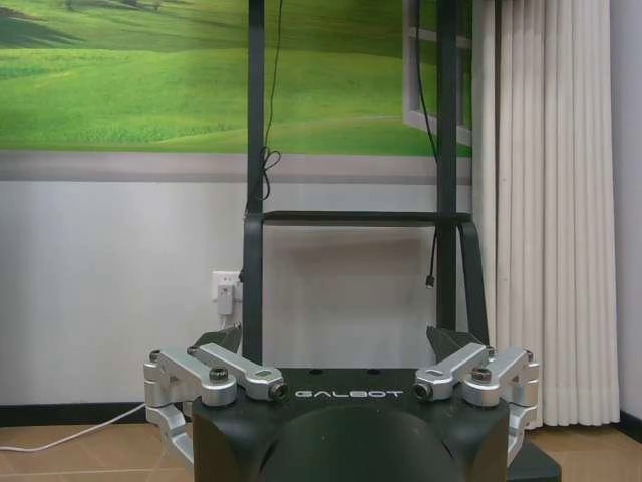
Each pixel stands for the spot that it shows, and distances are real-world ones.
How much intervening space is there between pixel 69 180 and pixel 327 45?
818 mm

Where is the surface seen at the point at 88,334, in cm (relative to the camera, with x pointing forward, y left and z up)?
(108.6, 63.0, -25.6)

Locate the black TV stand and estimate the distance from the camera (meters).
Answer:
(352, 215), 0.841 meters

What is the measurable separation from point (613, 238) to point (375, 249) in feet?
2.092

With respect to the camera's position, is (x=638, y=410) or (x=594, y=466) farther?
(x=638, y=410)

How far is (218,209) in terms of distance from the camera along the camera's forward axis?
1.109 meters

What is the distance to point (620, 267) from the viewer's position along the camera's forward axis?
1060mm

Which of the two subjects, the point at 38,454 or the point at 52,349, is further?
the point at 52,349

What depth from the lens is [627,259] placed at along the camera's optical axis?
1.040 m

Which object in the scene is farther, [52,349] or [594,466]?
[52,349]

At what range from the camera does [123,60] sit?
108.6 cm

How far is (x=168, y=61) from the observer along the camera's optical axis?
1.096 meters

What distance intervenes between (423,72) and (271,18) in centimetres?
46.7

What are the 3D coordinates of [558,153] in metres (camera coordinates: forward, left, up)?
(1.041, -0.651, 0.241)

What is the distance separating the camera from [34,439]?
1004mm

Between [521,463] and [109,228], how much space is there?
1.132 metres

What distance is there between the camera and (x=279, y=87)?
1.118 meters

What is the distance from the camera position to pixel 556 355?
103.4 cm
